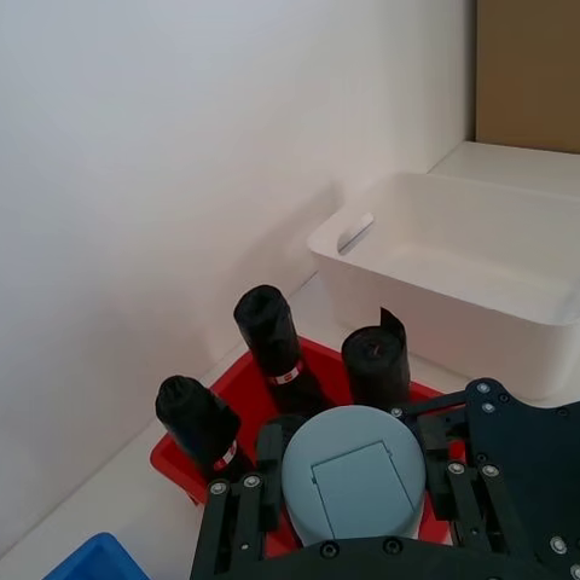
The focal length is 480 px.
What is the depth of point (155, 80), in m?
0.423
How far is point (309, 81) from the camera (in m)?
0.573
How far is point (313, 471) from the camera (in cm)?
16.8
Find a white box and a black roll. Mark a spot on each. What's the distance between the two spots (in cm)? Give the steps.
White box: at (494, 274), depth ≈ 60.5 cm
Black roll: at (373, 351), depth ≈ 32.9 cm
Difference across the image ≈ 18.7 cm
Depth difference = 60.5 - 32.9 = 27.6 cm
Straight-line distance = √(difference across the image² + depth difference²) = √(18.7² + 27.6²) = 33.3 cm
